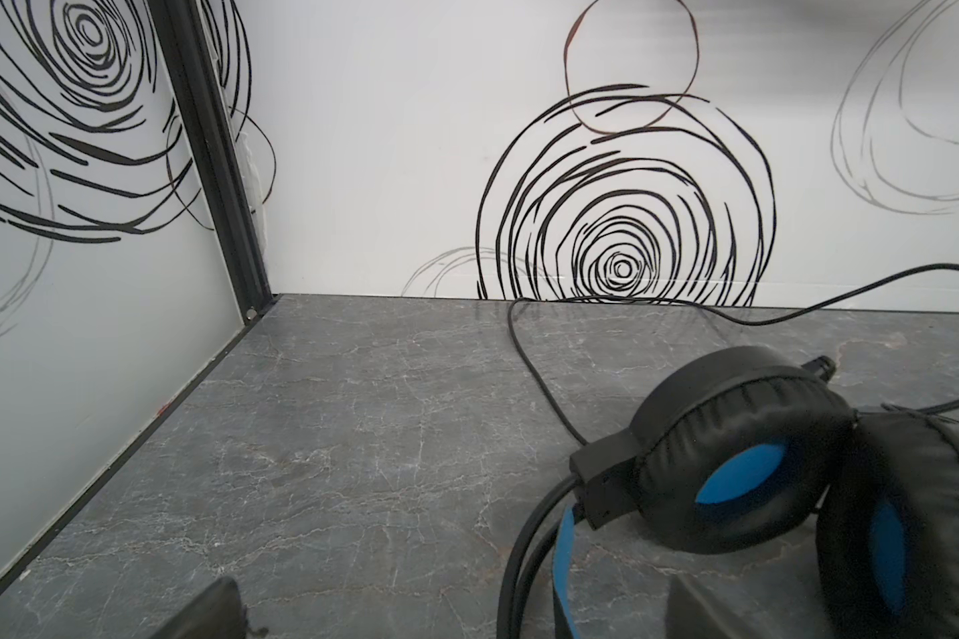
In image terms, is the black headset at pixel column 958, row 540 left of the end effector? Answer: no
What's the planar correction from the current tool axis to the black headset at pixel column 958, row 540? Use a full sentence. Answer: The alignment correction needed for the black headset at pixel column 958, row 540 in the gripper's own frame is 6.5 inches right and 1.3 inches down.
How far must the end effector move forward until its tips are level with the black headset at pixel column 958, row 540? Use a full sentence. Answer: The forward distance from the fingertips along the approach axis to the black headset at pixel column 958, row 540 is 1.6 inches.
